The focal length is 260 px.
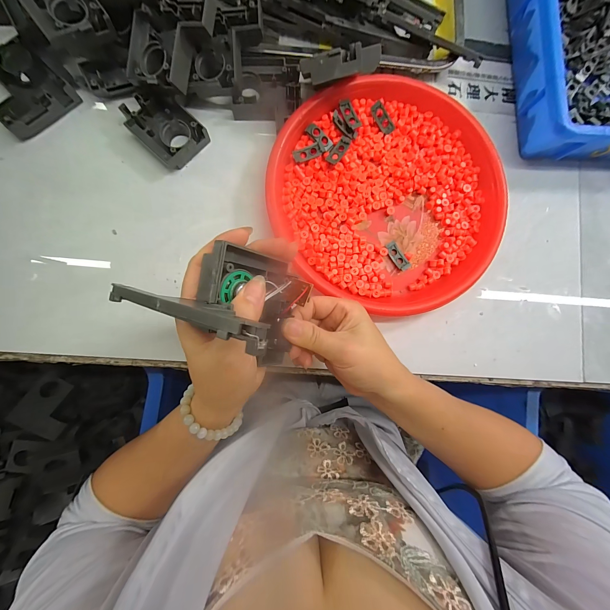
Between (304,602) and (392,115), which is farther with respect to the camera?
(392,115)

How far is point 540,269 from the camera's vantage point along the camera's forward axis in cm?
31.7

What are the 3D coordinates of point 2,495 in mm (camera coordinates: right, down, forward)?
(-454, 286, 395)

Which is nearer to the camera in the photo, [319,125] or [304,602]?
[304,602]

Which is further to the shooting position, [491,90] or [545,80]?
[491,90]

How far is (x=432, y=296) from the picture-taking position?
0.286 metres

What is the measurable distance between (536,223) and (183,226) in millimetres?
420

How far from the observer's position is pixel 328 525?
0.189m

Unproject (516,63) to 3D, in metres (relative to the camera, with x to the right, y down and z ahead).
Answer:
(0.264, -0.303, 0.329)

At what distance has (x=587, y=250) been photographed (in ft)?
1.069

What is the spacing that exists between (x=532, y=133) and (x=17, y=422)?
30.91 inches

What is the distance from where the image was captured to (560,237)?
12.67 inches

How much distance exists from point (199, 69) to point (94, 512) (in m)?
0.430

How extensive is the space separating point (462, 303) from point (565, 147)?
8.43 inches

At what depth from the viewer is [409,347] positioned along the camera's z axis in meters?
0.299

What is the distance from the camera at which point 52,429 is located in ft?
1.264

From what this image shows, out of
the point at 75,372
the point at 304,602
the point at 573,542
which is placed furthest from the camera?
the point at 75,372

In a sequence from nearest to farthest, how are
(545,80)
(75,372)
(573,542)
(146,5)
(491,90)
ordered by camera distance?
1. (573,542)
2. (146,5)
3. (545,80)
4. (491,90)
5. (75,372)

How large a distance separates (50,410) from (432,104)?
25.93 inches

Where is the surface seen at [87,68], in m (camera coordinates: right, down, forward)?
(-0.223, -0.243, 0.270)

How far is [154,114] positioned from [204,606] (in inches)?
16.47

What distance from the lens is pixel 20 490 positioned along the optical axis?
398 millimetres

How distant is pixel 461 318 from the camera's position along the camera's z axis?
11.97 inches
